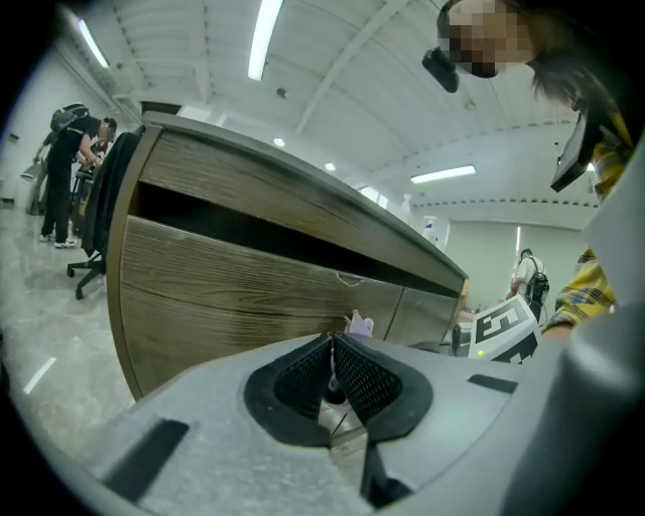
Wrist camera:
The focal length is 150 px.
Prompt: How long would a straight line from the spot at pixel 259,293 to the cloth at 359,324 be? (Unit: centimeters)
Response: Roughly 12.8 cm.

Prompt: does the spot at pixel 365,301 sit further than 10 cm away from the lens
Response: Yes.

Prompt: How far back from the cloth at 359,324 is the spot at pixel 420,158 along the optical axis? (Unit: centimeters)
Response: Roughly 204.2 cm.

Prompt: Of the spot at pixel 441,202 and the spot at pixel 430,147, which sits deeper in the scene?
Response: The spot at pixel 441,202.

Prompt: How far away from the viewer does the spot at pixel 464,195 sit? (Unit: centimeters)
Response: Roughly 266.3 cm.

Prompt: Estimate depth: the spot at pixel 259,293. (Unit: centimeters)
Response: Roughly 13.8 cm.

